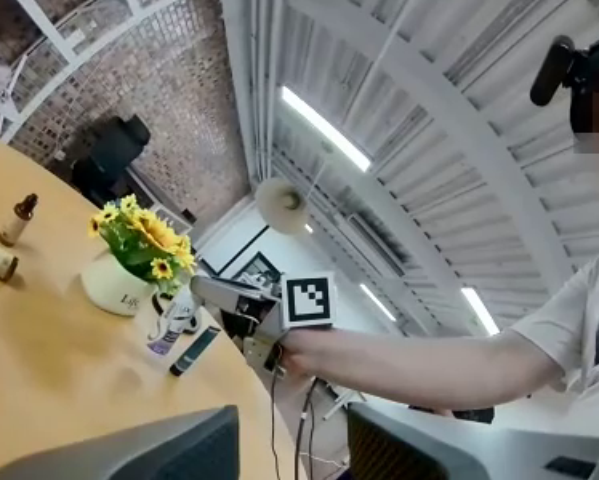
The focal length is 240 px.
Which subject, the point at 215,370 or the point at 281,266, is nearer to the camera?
the point at 215,370

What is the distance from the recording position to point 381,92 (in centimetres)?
228.2

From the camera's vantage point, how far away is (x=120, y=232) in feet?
1.11

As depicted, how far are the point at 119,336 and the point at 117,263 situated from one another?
0.387ft

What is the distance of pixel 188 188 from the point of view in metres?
4.01

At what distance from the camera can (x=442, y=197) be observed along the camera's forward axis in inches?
102.68

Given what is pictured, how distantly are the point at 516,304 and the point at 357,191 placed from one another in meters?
2.66

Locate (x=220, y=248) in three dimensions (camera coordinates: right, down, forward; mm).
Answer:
(-1722, 165, 5120)

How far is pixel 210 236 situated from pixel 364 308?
369.5 cm

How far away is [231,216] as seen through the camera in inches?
206.79

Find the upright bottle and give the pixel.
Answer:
(20, 218)

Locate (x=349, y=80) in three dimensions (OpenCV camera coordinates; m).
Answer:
(0.542, -1.744, 2.434)

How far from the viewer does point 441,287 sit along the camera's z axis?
124.67 inches

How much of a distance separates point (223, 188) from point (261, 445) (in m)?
5.26

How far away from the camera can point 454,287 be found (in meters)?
3.10

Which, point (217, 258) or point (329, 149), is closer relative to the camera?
point (329, 149)

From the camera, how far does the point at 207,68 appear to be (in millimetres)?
2407

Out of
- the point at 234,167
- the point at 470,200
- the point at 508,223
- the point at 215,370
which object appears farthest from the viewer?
the point at 234,167
